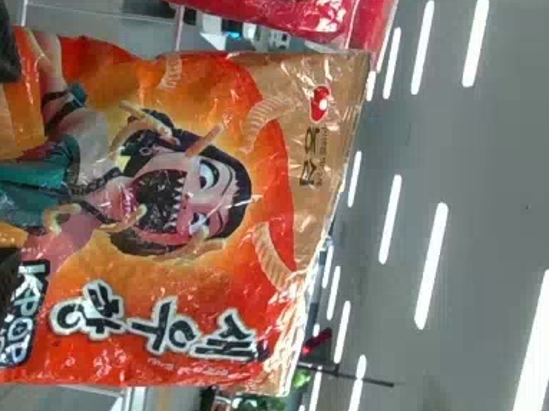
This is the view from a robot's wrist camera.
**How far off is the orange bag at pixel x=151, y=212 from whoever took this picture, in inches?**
Roughly 7.7 inches from the viewpoint.

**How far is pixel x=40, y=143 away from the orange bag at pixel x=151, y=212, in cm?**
Close to 4.4 centimeters.

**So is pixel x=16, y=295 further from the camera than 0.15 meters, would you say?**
yes

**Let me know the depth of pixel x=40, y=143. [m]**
Looks like 0.178 meters.

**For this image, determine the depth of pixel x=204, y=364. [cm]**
It's roughly 23.2 centimeters from the lens.

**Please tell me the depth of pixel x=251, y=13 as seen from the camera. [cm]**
The camera is 21.1 centimeters from pixel x=251, y=13.

